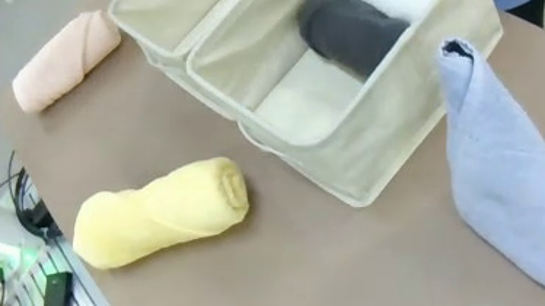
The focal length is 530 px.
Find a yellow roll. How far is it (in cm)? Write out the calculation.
Location: (197, 201)
Opposite edges: (148, 184), (169, 245)
Size in the image = √((169 - 148)² + (245 - 184)²) = 65 px
Actual size ≈ 7.6 cm
Depth = focal length × actual size / size in the image = 530 × 7.6 / 65 = 62.0 cm
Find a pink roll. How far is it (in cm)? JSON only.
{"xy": [91, 37], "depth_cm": 81.5}
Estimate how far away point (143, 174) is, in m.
0.717
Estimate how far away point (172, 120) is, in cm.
73.5
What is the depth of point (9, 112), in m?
0.946
